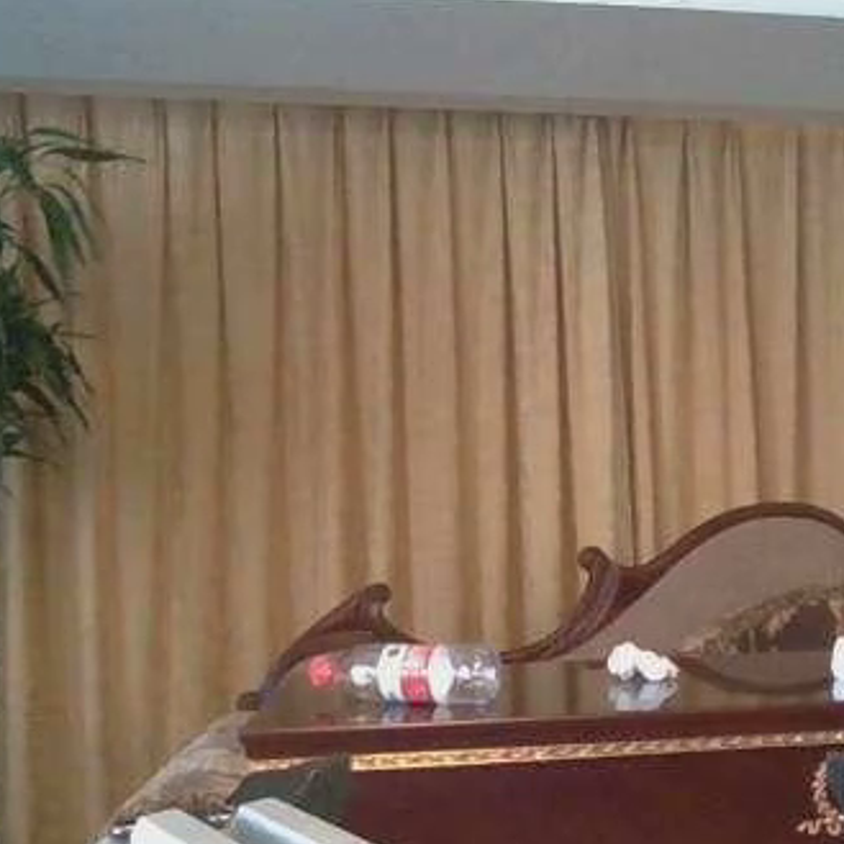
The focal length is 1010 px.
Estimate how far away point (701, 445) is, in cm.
327.7
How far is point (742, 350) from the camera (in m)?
3.29
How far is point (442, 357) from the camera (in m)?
3.12
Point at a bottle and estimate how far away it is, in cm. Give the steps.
Position in the image: (396, 673)
Edge pixels: (309, 674), (501, 674)
Apparent span = 501 - 309 = 192 px
Actual span ≈ 21.1 cm
Depth = focal length × actual span / apparent span = 1010 × 21.1 / 192 = 111.0 cm
